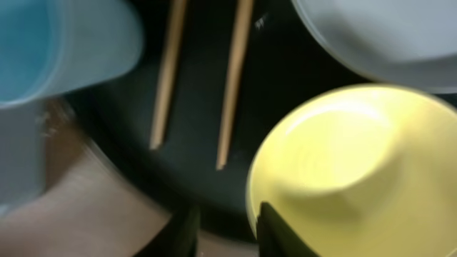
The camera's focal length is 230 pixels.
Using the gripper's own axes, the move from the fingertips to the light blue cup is 2.4 inches left, 2.6 inches up and 0.9 inches forward.
